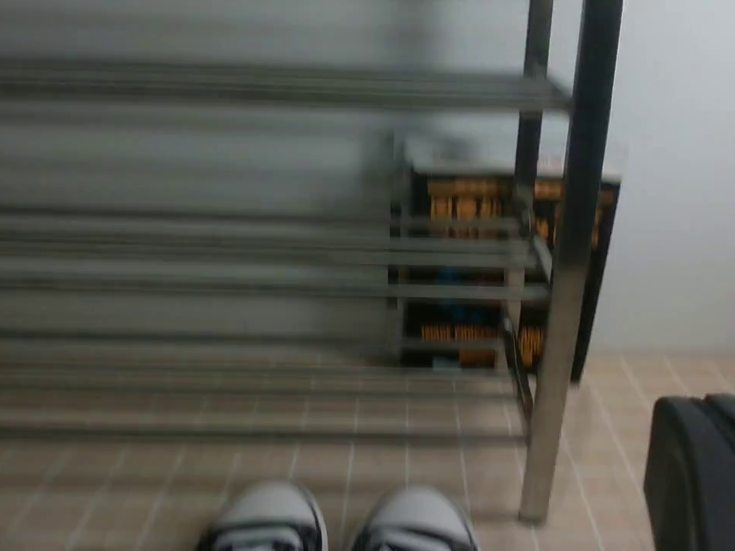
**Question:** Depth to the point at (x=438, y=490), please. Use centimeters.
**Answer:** 50.9 centimeters

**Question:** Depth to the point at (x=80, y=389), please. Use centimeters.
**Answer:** 66.2 centimeters

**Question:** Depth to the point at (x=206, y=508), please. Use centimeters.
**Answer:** 51.7 centimeters

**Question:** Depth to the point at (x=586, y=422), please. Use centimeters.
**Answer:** 59.1 centimeters

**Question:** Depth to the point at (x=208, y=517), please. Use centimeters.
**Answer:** 50.8 centimeters

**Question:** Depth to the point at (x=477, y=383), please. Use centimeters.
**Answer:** 66.4 centimeters

